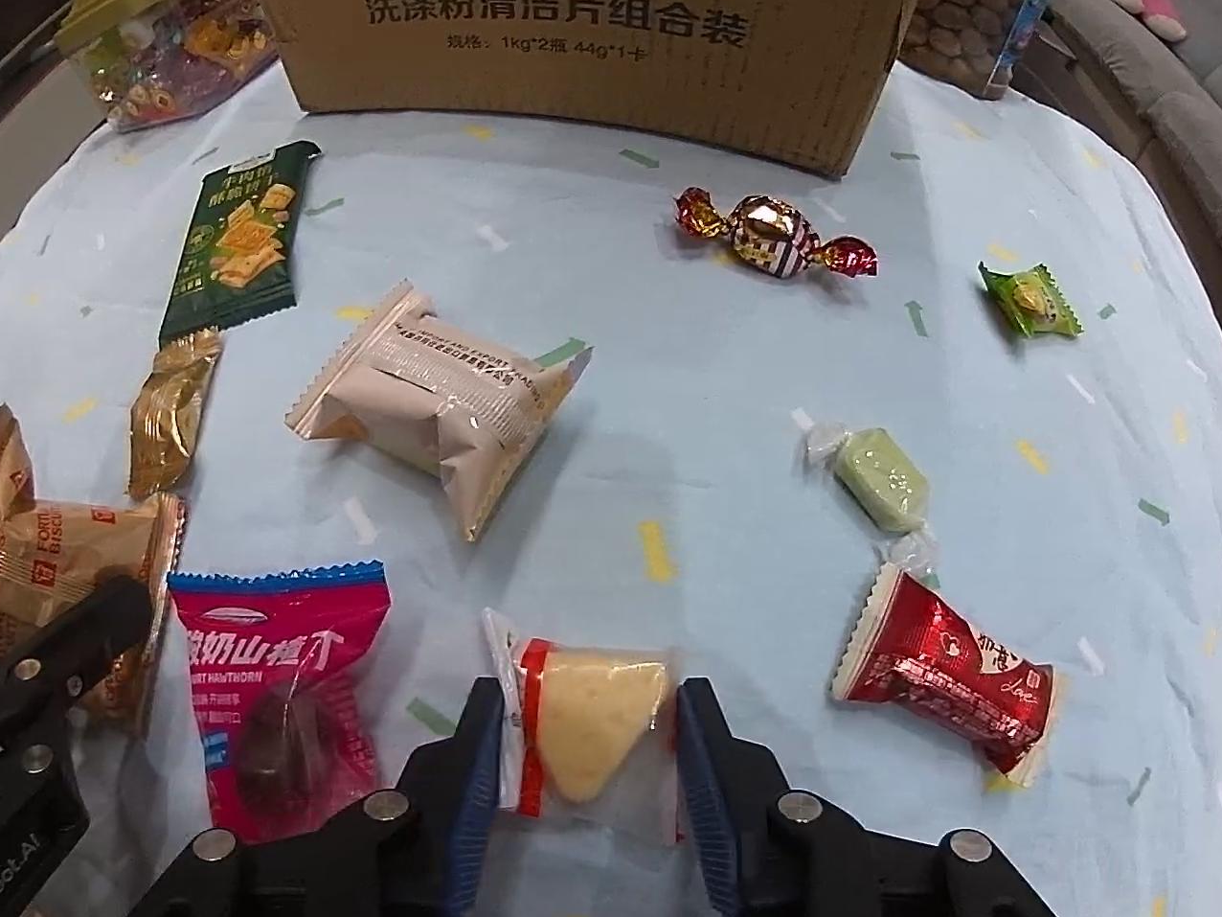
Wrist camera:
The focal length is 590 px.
If the image is cropped to the columns between its left edge and the pink packet at (276, 644)'s center, is the cheese wedge's center inside the crop? no
In this frame rotated by 180 degrees, is the pink packet at (276, 644) to the right or left of the cheese wedge? right
Reading the photo row by row from the top, which of the pink packet at (276, 644) or the cheese wrapper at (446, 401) would you reach first? the cheese wrapper
